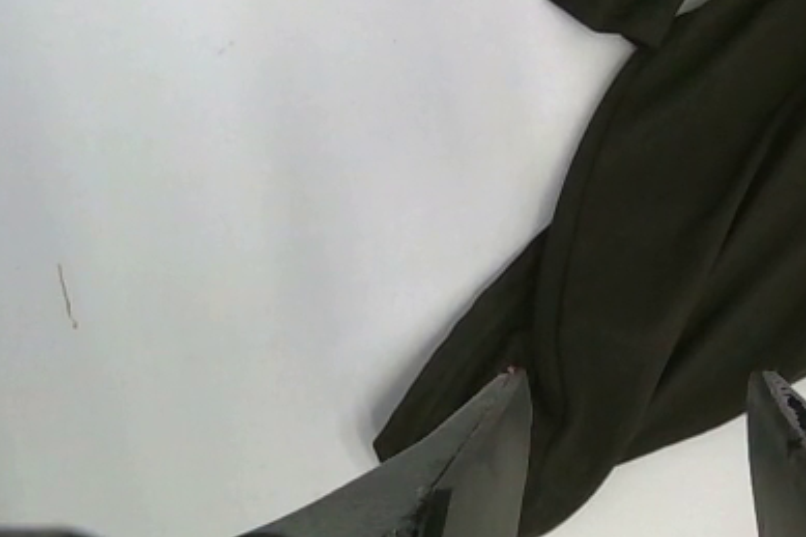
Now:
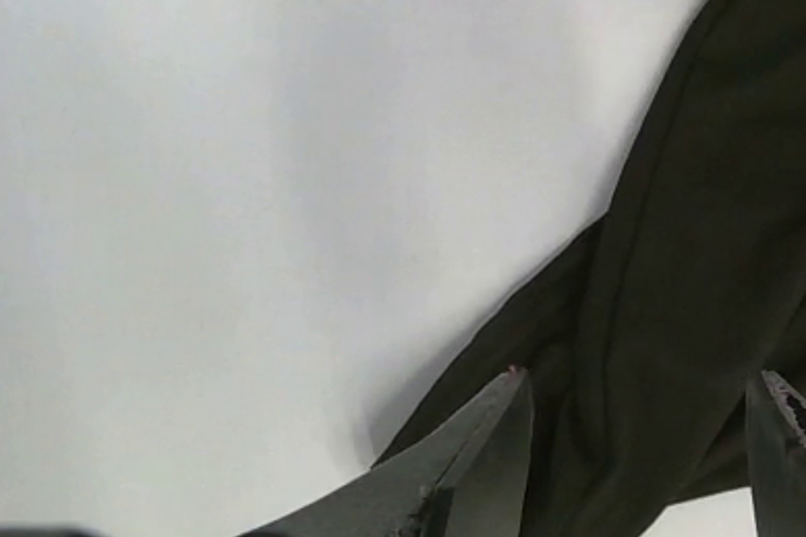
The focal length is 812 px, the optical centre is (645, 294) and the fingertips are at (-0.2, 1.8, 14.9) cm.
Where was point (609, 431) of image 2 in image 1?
[565, 393]
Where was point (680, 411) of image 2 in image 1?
[625, 371]
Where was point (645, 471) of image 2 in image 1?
[600, 425]
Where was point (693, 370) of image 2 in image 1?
[631, 336]
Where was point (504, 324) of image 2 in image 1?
[475, 319]
